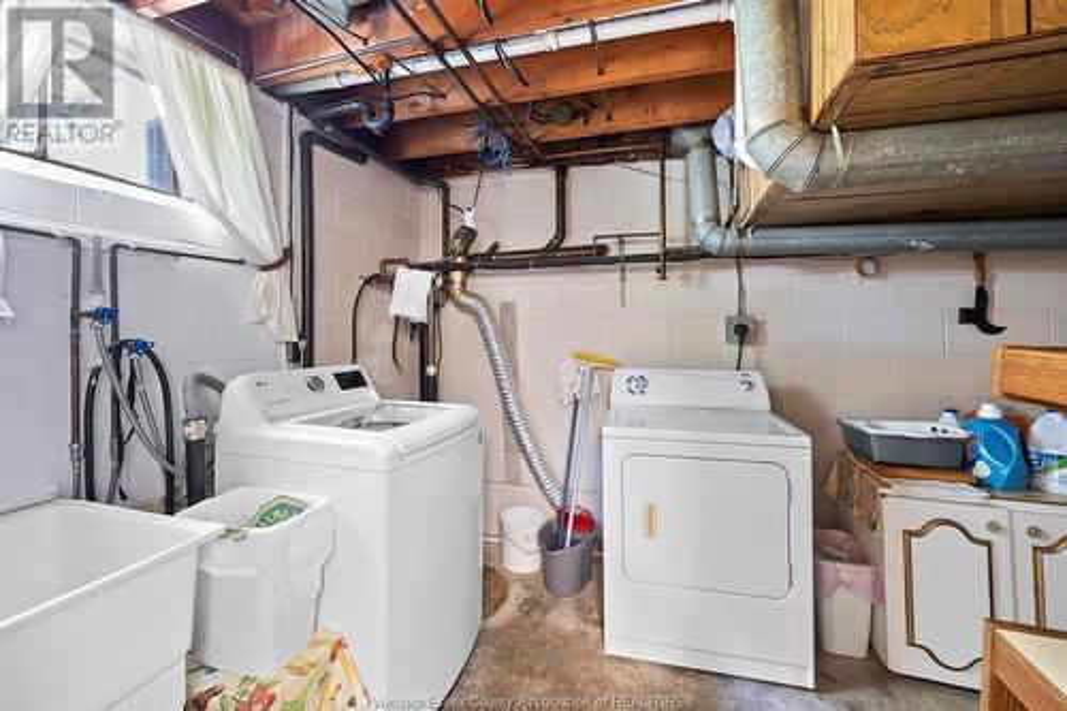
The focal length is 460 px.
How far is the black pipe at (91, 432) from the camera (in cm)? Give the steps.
Edges: (93, 366), (88, 500)
True size ~ 38.2 cm
Apparent size = sqrt((93 - 88)**2 + (500 - 366)**2) = 134 px
Depth = focal length * true size / apparent size = 460 * 38.2 / 134 = 131.1 cm
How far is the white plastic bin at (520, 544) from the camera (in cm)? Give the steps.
Edges: (523, 505), (523, 574)
True size ~ 37.5 cm
Apparent size = 574 - 505 = 69 px
Depth = focal length * true size / apparent size = 460 * 37.5 / 69 = 250.0 cm
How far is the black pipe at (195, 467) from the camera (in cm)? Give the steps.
Edges: (194, 418), (196, 503)
True size ~ 27.2 cm
Apparent size = sqrt((196 - 194)**2 + (503 - 418)**2) = 85 px
Depth = focal length * true size / apparent size = 460 * 27.2 / 85 = 147.2 cm
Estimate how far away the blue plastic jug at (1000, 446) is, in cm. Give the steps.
Edges: (989, 402), (1004, 491)
True size ~ 34.2 cm
Apparent size = sqrt((1004 - 989)**2 + (491 - 402)**2) = 90 px
Depth = focal length * true size / apparent size = 460 * 34.2 / 90 = 174.8 cm
